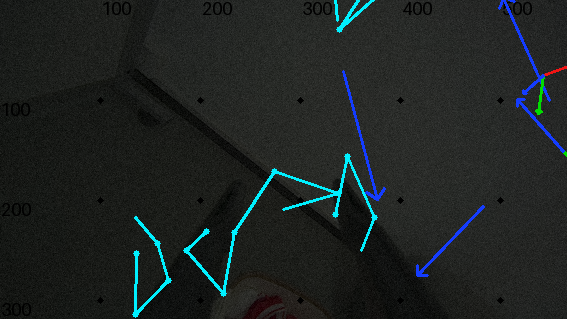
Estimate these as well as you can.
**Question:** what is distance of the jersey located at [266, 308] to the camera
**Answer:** about 0.456 meters

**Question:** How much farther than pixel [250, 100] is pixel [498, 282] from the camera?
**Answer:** about 0.180 meters

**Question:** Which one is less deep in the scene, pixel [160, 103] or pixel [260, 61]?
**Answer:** pixel [260, 61]

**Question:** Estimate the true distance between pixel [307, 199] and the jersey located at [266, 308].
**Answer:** about 0.483 meters

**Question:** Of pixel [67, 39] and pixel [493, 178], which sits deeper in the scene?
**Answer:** pixel [493, 178]

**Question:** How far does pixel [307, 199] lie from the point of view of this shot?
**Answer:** about 0.887 meters

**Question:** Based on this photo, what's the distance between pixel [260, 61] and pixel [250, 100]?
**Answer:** about 0.129 meters

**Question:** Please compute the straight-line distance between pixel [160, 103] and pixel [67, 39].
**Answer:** about 0.360 meters

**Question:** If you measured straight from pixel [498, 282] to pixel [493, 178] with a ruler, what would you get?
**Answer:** about 0.587 meters

